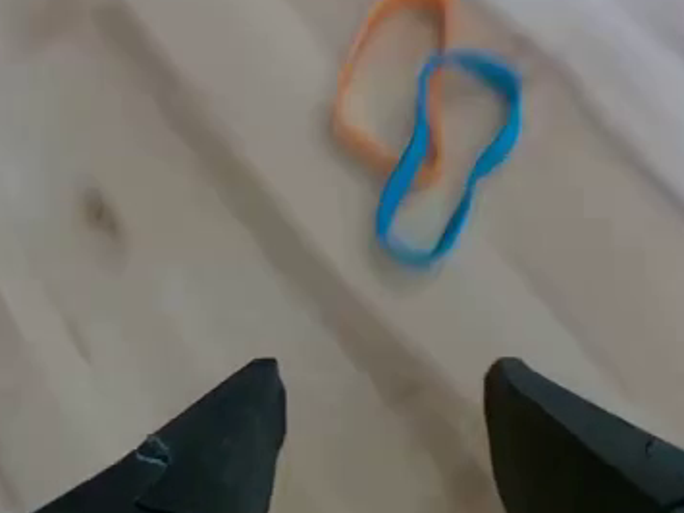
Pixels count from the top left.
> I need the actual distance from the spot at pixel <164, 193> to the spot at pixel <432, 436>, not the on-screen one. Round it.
Around 11 cm
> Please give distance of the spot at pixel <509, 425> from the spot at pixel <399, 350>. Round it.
Around 9 cm
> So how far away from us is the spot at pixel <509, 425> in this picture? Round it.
Around 9 cm
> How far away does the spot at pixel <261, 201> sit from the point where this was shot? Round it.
Around 20 cm
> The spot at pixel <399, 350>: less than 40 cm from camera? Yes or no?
Yes
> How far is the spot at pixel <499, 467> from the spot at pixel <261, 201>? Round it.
Around 13 cm
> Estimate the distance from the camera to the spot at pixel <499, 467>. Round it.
Around 10 cm
